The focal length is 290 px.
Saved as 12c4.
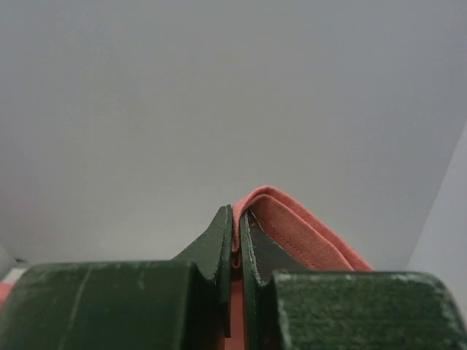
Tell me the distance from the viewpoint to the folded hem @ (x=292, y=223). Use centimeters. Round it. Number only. 14
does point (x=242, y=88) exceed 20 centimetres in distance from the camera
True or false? True
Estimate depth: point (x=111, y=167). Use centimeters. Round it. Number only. 67
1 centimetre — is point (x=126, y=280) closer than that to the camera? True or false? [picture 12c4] False
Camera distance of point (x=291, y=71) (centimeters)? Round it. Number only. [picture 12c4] 51
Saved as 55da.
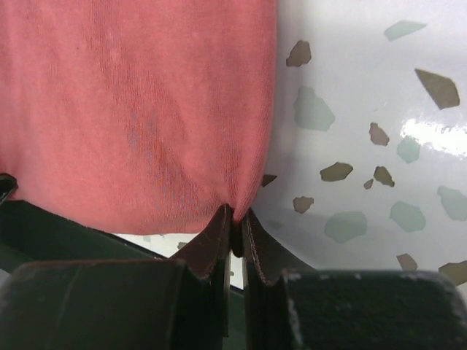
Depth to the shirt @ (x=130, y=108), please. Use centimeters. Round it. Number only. 14
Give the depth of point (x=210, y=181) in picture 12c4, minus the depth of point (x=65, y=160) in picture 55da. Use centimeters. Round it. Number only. 49
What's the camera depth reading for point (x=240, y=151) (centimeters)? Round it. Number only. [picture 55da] 13
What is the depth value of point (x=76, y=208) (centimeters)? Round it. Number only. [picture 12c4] 76
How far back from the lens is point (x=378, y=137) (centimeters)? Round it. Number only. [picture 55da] 11
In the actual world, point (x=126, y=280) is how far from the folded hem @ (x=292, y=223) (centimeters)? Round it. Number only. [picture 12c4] 12
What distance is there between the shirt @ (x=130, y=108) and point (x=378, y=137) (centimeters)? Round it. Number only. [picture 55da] 11
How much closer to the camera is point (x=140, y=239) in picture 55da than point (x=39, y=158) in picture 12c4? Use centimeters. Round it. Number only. 48
